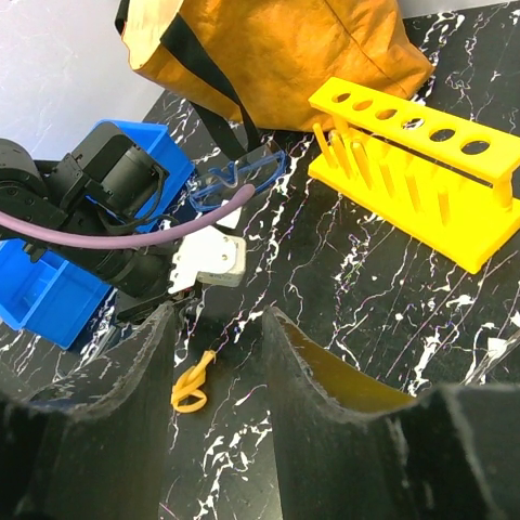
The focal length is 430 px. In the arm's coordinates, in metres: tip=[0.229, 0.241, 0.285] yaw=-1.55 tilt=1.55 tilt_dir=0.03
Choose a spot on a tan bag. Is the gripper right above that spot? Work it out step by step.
Tan bag: pixel (277, 49)
Where the gripper would land: (395, 473)
Offset right in the image: about 0.008 m (measured parallel to the ground, though from here the point appears left of the landing spot)
Offset up in the image: about 0.415 m
Image right, in the arm's axes = (cos(yaw), sin(yaw)) = (cos(-1.55), sin(-1.55)) = (0.021, -1.000)
Image up, in the arm's axes = (-sin(yaw), cos(yaw)) = (1.000, 0.021)
Move = offset right * image right + offset up * image up = 0.008 * (0.021, -1.000) + 0.415 * (1.000, 0.021) = (0.415, 0.001) m
Goal = tip + move = (0.229, 0.241) + (0.415, 0.001) = (0.644, 0.242) m
Distance to move = sqrt(0.415^2 + 0.001^2) = 0.415 m
Lined up (within 0.02 m)? 0.415 >= 0.02, so no
